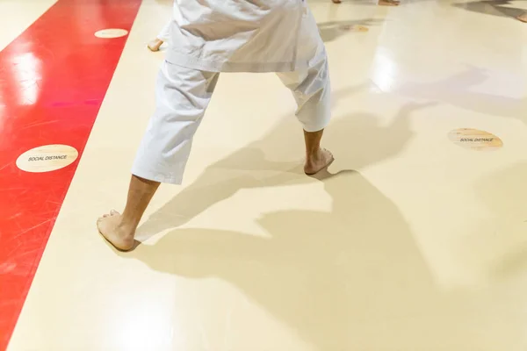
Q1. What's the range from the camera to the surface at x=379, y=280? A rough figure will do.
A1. ~2.8 m

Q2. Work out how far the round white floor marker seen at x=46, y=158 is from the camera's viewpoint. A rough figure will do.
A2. ~3.4 m

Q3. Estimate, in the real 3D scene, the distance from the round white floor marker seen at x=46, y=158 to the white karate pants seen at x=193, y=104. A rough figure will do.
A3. ~1.1 m

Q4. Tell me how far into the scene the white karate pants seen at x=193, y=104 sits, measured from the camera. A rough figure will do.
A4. ~2.7 m

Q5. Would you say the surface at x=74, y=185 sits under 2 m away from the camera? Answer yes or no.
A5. No

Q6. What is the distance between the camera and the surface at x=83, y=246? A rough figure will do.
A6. ~2.9 m

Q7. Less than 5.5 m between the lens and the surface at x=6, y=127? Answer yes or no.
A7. Yes

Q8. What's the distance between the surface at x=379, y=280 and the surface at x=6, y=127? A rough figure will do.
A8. ~2.1 m

